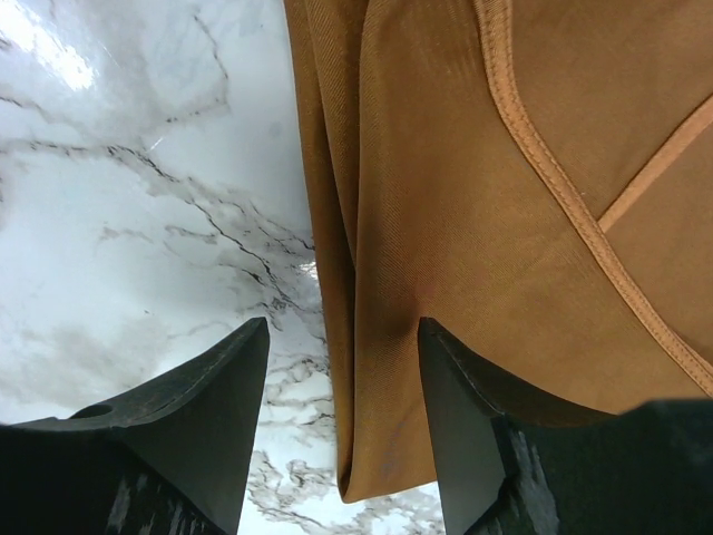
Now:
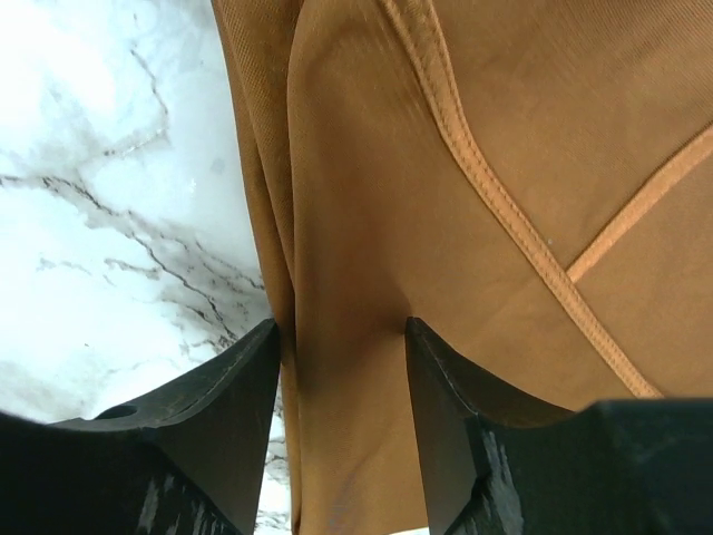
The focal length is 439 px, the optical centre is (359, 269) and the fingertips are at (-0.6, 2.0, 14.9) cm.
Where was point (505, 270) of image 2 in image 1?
[542, 222]
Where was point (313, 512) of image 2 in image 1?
[364, 460]
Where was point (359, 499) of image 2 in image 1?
[406, 448]
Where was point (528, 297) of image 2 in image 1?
[563, 247]
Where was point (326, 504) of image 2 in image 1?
[378, 452]
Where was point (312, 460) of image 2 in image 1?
[365, 412]
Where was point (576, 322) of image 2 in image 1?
[605, 271]
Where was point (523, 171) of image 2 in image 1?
[560, 124]
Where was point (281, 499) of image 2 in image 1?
[326, 456]
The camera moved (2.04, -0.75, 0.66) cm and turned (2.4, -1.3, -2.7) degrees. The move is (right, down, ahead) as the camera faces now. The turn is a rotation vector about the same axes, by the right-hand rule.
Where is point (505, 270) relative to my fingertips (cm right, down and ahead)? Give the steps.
Same point in image 1: (542, 222)
Lens distortion: small
Corrected for the turn = (542, 222) rotated by (-2.4, 1.3, 2.7) degrees = (555, 249)
Disparity in x = 555 - 505 = 50 px
Pixels from centre = 555 - 359 = 196 px
Depth = (focal length · move right - pixels from centre · move ahead) / disparity = (439 · 2.04 - 196 · 0.66) / 50 = (895.56 - 129.36) / 50 = 766.2 / 50 = 15.3 cm
Right of the camera = (x - centre x) · depth / focal length = (505 - 359) · 15.3 / 439 = 5.1 cm
Down from the camera = (y - centre y) · depth / focal length = (270 - 269) · 15.3 / 439 = 0.0 cm
Offset = (right, down, depth) - fingertips = (5.1, 0.0, 15.3) - (-0.6, 2.0, 14.9) = (5.7, -2.0, 0.4) cm
Between the fingers? no
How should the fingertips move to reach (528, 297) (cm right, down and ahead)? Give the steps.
Same point in image 1: (563, 247)
Lens distortion: small
Corrected for the turn = (563, 247) rotated by (-2.4, 1.3, 2.7) degrees = (575, 275)
Disparity in x = 575 - 528 = 47 px
Pixels from centre = 575 - 359 = 216 px
Depth = (focal length · move right - pixels from centre · move ahead) / disparity = (439 · 2.04 - 216 · 0.66) / 47 = (895.56 - 142.56) / 47 = 753 / 47 = 16.0 cm
Right of the camera = (x - centre x) · depth / focal length = (528 - 359) · 16.0 / 439 = 6.2 cm
Down from the camera = (y - centre y) · depth / focal length = (297 - 269) · 16.0 / 439 = 1.0 cm
Offset = (right, down, depth) - fingertips = (6.2, 1.0, 16.0) - (-0.6, 2.0, 14.9) = (6.8, -1.0, 1.1) cm
Between the fingers? no
